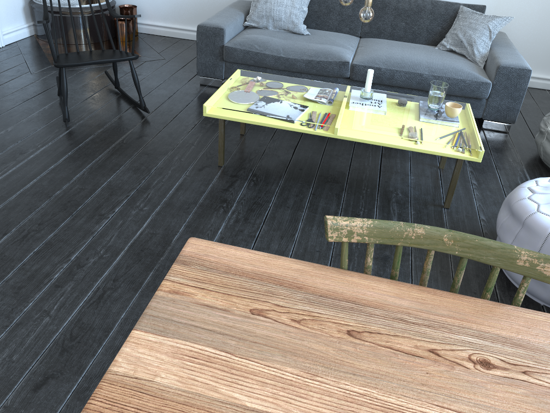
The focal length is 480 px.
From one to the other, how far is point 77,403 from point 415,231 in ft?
3.84

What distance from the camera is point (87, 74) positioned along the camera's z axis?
3.75m

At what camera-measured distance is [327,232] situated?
3.30ft

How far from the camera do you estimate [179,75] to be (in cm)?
387

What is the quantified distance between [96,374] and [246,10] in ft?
10.5

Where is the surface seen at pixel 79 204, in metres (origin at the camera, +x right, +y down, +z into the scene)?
(-0.95, -0.01, 2.35)

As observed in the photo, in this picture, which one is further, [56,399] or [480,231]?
[480,231]

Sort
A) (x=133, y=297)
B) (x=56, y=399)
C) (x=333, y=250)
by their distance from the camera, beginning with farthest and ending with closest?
1. (x=333, y=250)
2. (x=133, y=297)
3. (x=56, y=399)

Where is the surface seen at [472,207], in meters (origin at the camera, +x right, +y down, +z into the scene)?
(1.05, 0.00, 2.57)

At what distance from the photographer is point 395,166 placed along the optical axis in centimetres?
288

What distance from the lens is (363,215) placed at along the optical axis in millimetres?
2446

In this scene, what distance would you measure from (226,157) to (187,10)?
8.09ft

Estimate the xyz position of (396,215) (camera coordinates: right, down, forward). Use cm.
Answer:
(62, 4, 246)

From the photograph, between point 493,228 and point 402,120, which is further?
point 402,120

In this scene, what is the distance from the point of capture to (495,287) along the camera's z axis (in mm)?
2094

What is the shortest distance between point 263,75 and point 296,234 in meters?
11.1

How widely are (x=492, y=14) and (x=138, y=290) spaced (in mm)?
3714

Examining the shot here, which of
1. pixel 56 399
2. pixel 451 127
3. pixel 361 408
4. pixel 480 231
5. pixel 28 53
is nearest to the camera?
pixel 361 408

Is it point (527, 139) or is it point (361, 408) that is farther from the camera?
point (527, 139)

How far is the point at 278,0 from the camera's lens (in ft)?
12.0

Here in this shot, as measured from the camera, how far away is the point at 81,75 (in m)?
3.71

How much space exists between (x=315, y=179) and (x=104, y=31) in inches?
116

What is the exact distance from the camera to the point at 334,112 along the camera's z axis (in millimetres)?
11920
